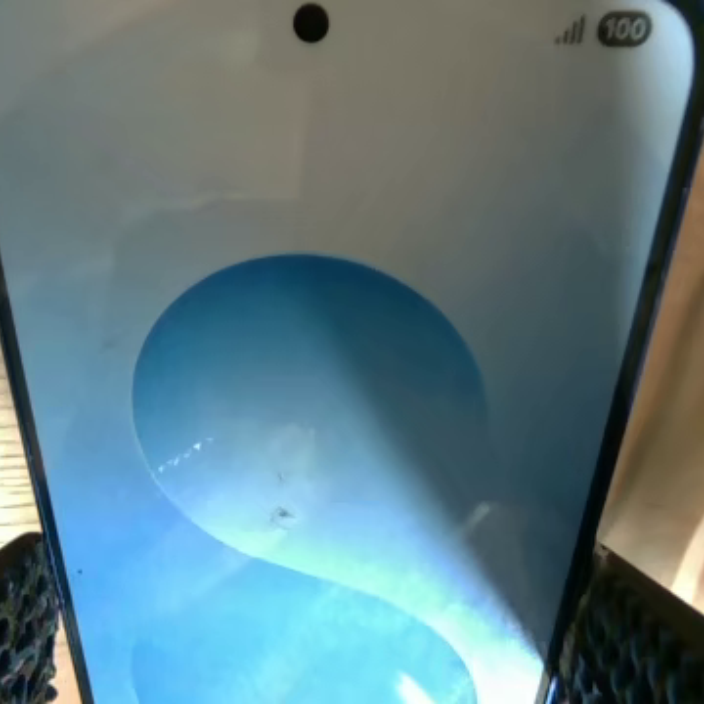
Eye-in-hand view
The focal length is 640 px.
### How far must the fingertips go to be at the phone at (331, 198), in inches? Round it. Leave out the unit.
2

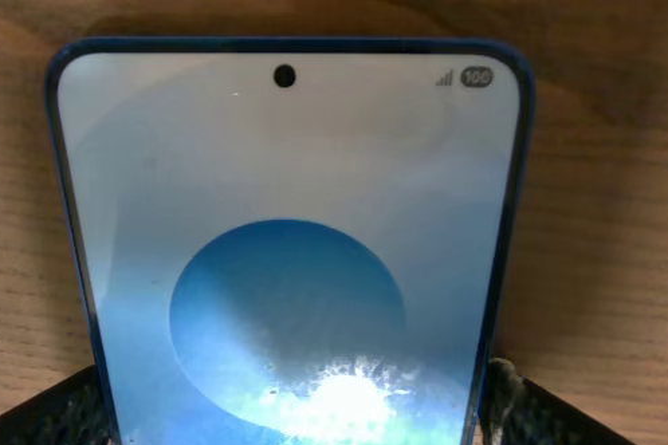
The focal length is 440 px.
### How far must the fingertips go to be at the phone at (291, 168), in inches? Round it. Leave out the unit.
2

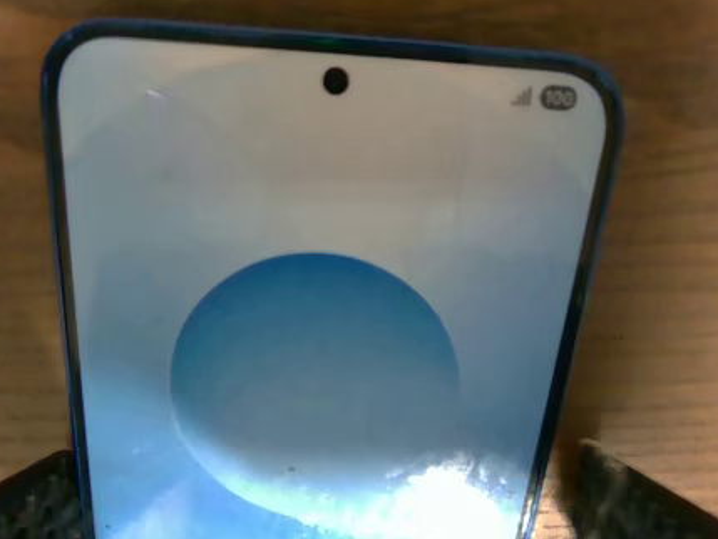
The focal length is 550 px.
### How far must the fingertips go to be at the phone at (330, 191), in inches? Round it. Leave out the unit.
2

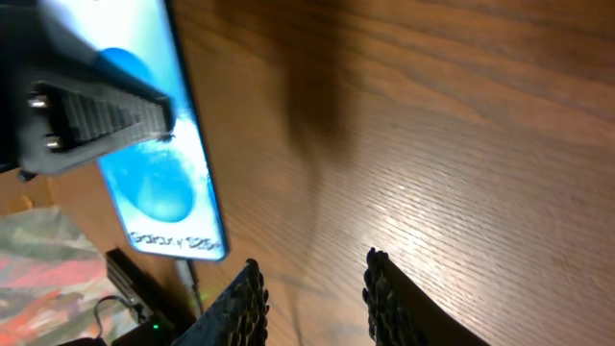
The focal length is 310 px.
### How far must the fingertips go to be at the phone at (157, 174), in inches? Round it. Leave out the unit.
5

